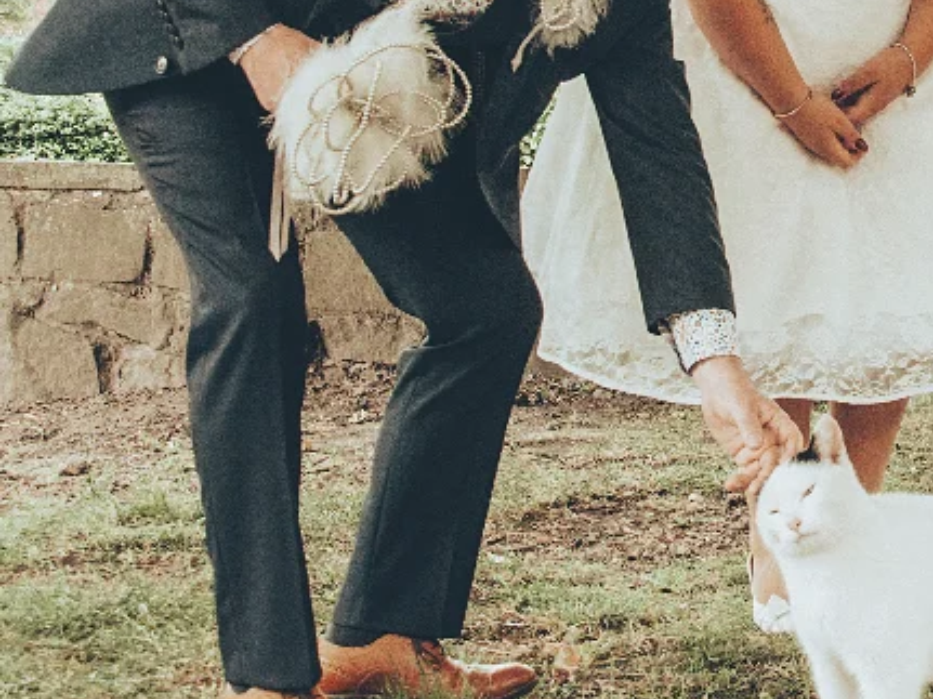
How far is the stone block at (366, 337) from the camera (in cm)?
435.2
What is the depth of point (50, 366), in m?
4.22
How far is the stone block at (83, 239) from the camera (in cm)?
432.4
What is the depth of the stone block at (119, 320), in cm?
428.5
